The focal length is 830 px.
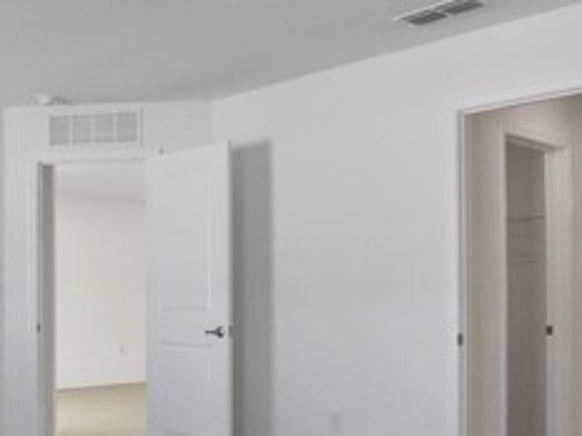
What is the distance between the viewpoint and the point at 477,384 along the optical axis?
4.93 m

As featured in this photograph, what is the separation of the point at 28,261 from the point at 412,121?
264 cm

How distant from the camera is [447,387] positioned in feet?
14.7

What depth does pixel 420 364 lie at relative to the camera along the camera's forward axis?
4.58 metres

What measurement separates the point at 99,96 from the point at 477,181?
2.40 m

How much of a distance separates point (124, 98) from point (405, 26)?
203 centimetres

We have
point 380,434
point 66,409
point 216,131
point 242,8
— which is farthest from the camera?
point 66,409

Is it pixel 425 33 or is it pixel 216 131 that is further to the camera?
pixel 216 131

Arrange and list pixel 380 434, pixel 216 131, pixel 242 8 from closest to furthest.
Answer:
pixel 242 8 → pixel 380 434 → pixel 216 131

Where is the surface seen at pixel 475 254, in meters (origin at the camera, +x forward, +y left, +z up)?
(4.97, -0.98, -0.22)

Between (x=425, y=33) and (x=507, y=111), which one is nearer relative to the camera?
(x=425, y=33)

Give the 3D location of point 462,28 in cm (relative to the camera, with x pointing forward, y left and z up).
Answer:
(449, -80, 92)

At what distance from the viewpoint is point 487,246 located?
509 centimetres

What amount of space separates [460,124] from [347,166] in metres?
0.69

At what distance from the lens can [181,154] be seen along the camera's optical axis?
540cm

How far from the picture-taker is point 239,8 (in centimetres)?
396

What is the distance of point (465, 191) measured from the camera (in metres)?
4.57

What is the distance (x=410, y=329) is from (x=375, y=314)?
0.23 meters

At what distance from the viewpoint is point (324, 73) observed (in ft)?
16.8

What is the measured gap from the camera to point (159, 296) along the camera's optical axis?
18.0 feet

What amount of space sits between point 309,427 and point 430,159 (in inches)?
67.0

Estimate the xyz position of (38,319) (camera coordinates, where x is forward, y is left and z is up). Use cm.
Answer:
(552, 175, -70)
